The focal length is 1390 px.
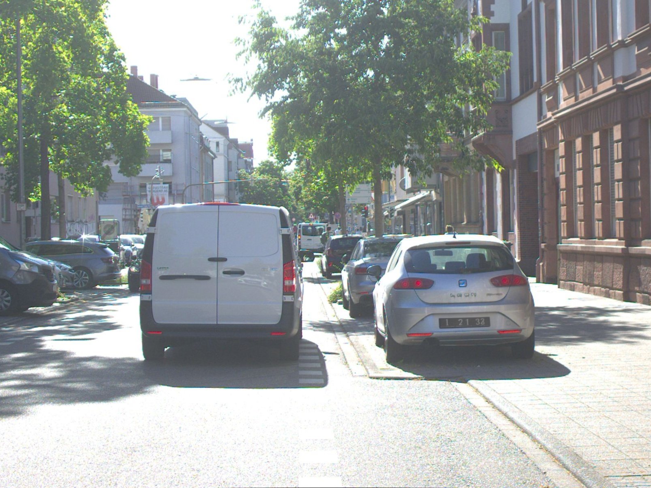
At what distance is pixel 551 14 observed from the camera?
3632cm

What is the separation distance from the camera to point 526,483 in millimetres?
8431

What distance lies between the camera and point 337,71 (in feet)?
98.2

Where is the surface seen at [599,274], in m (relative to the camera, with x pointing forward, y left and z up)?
(30.31, -5.97, -0.66)

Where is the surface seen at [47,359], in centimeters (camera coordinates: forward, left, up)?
(1721, 343, -141)

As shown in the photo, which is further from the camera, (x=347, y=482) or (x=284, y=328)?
(x=284, y=328)

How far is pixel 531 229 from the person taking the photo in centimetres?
4087

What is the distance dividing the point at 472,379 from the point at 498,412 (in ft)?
8.53

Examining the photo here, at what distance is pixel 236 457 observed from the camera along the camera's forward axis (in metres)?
9.39

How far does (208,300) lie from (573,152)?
1893cm

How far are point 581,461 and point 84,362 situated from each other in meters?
8.83

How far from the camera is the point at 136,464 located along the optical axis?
8.94m

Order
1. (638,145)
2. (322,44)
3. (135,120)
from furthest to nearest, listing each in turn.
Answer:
(135,120), (322,44), (638,145)

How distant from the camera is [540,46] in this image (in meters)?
38.9

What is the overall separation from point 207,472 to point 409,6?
828 inches

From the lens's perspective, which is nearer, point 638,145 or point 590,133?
point 638,145

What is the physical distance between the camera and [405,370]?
606 inches

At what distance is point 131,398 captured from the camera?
41.0 ft

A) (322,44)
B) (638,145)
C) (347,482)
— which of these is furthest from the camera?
(322,44)

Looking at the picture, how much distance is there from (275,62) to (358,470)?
2377cm

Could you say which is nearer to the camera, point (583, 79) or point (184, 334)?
point (184, 334)

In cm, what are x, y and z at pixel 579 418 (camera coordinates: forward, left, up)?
(1111, -203, -138)

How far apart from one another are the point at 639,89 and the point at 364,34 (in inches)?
243
